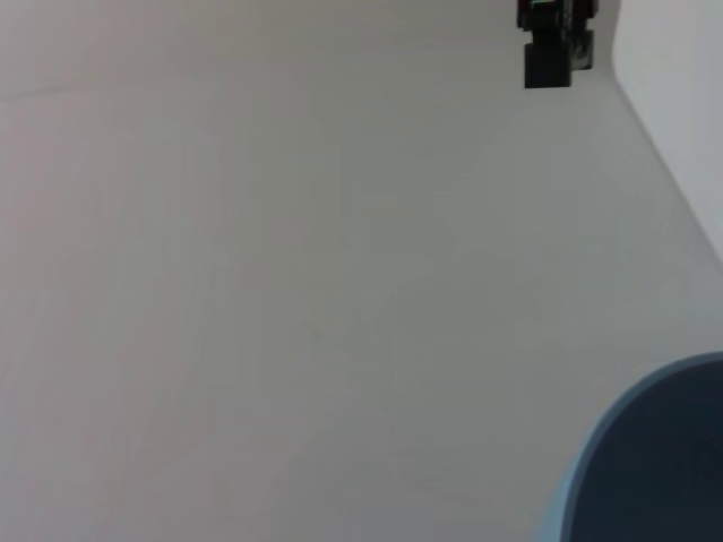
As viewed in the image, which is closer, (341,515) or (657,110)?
(341,515)

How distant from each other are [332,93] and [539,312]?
1.161ft

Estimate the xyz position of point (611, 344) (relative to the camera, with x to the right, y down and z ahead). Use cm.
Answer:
(18.4, 5.4, 51.4)

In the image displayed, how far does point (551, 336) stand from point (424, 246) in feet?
0.440

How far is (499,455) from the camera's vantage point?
0.464 meters

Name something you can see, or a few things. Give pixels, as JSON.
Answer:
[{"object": "blue bowl", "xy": [662, 454]}]

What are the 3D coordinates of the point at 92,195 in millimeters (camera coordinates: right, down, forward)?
(-267, -75, 686)

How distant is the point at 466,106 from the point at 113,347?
0.416 m

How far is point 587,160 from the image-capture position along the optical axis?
2.125ft

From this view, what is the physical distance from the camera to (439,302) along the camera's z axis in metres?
0.553

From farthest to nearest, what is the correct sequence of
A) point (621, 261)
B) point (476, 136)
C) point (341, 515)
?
point (476, 136), point (621, 261), point (341, 515)

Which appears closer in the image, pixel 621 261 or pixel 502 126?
pixel 621 261

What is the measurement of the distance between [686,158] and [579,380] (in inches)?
8.70

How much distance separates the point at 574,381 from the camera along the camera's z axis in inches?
19.56

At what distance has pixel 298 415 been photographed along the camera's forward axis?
50.1 centimetres

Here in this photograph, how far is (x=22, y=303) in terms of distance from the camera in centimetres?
60.1

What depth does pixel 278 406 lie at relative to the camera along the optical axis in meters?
0.507

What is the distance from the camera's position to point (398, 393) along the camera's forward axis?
0.503 meters
